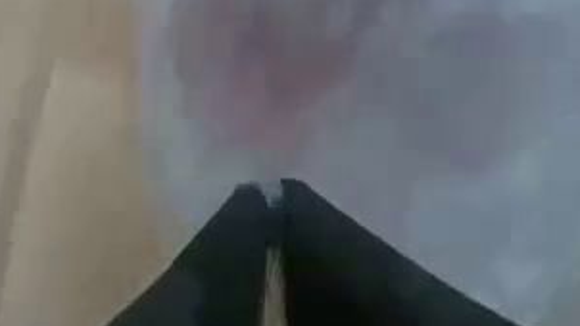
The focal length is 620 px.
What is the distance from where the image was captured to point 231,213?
0.090 meters

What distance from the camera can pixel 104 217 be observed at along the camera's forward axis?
189mm

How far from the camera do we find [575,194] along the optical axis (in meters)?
0.241

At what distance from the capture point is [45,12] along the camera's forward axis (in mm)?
213

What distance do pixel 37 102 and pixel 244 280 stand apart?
0.152 meters

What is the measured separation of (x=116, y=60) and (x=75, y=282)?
8.0cm

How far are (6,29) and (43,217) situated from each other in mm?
72

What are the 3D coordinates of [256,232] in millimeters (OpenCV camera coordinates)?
(-5, 9, 85)

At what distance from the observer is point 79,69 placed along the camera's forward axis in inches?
8.17

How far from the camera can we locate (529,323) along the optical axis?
8.68 inches

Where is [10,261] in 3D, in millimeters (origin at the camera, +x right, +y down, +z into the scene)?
(-81, 29, 174)

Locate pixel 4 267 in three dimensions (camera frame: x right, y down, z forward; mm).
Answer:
(-82, 30, 172)

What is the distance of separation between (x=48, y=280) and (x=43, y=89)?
0.214 ft

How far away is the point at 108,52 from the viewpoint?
8.41 inches

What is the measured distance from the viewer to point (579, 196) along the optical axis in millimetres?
242

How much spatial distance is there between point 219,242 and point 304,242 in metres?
0.012

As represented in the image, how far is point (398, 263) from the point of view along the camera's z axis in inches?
3.05

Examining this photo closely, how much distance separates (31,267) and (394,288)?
136mm
